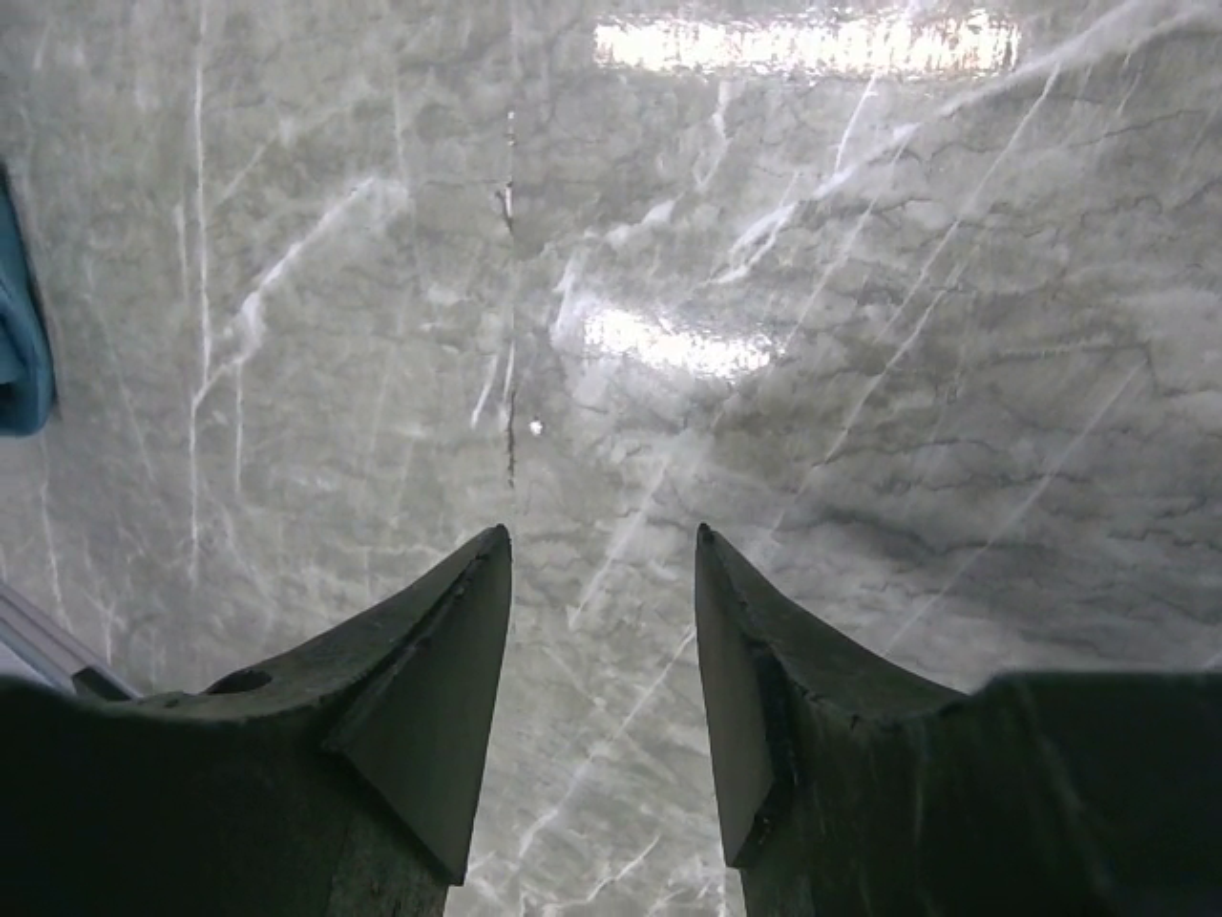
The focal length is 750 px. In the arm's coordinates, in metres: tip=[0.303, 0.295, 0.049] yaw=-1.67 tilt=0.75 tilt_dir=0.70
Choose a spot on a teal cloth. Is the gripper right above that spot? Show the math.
Teal cloth: at (27, 377)
Where the gripper would land: (688, 487)
Offset right in the picture ≈ -0.349 m
Offset up in the picture ≈ -0.024 m (as if seen from straight overhead; perspective puts the point's pixel above the landing spot)
Picture right, in the arm's axes = (cos(yaw), sin(yaw)) = (cos(-1.67), sin(-1.67)) = (-0.099, -0.995)
Picture up, in the arm's axes = (-sin(yaw), cos(yaw)) = (0.995, -0.099)
Move = offset right × picture right + offset up × picture up = -0.349 × (-0.099, -0.995) + (-0.024) × (0.995, -0.099) = (0.011, 0.350) m
New position = tip + move = (0.303, 0.295) + (0.011, 0.350) = (0.314, 0.645) m
Length of the move = √(0.011² + 0.350²) = 0.350 m
Lined up (within 0.02 m)? 0.350 ≥ 0.02, so no
